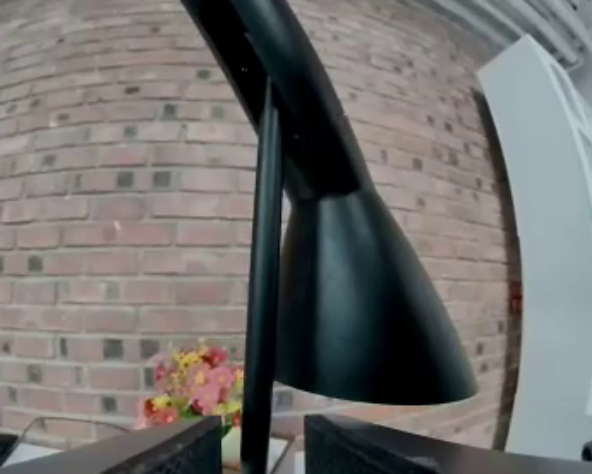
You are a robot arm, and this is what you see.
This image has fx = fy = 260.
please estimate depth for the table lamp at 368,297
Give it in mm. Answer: 99 mm
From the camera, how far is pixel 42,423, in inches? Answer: 11 in
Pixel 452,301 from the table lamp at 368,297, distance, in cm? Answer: 69 cm
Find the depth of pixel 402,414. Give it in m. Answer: 0.54 m
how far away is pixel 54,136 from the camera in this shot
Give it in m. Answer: 0.44 m
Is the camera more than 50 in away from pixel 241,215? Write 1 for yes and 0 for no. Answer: 0
